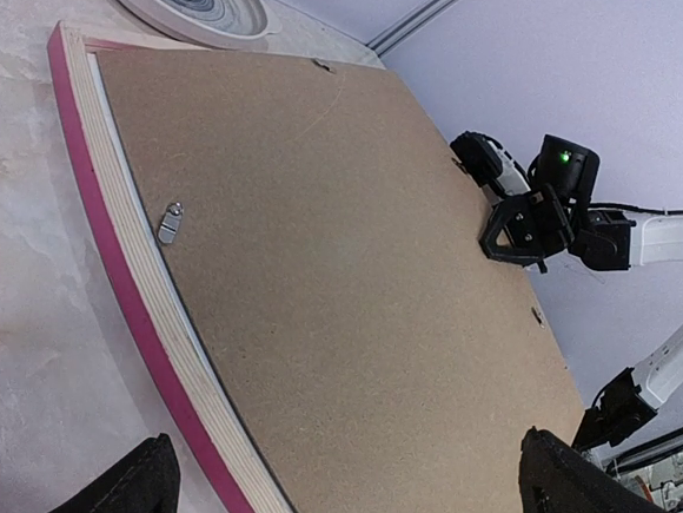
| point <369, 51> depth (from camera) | 71 cm. |
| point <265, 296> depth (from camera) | 19 cm. |
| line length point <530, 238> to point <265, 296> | 29 cm. |
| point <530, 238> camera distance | 38 cm. |
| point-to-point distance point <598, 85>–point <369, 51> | 43 cm. |
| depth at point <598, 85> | 60 cm. |
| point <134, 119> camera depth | 18 cm. |
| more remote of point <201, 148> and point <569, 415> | Point <569, 415>. |
